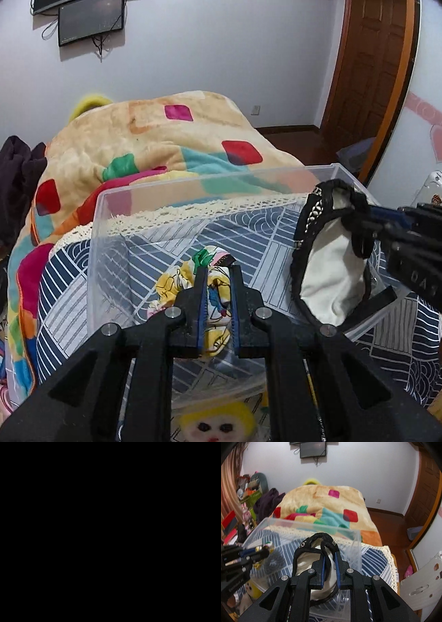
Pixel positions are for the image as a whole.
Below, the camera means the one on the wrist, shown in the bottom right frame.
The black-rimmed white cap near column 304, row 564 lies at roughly 12.3 cm from the camera.
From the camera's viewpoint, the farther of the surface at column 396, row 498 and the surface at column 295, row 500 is the surface at column 396, row 498.
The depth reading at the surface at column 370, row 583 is 6.2 cm.
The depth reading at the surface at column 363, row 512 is 50.9 cm.
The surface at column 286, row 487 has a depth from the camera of 123.9 cm.
